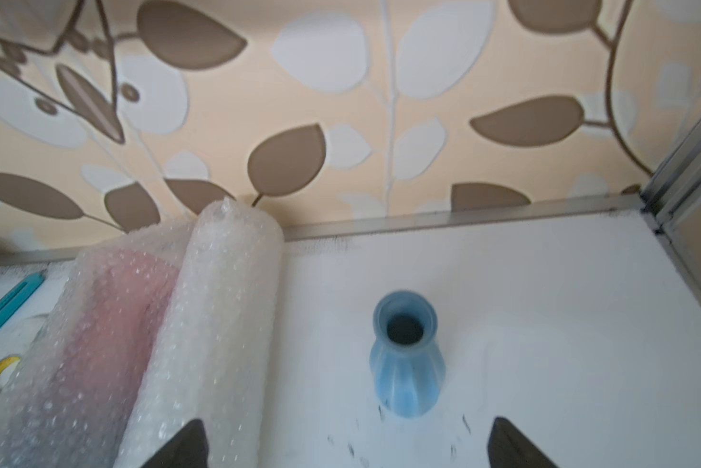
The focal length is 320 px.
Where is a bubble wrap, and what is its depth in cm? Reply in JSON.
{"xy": [209, 360], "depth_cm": 24.4}
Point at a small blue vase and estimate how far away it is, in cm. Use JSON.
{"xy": [407, 360], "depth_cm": 20.2}
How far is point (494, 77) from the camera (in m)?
0.29
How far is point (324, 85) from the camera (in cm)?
29.2
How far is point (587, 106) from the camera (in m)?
0.31
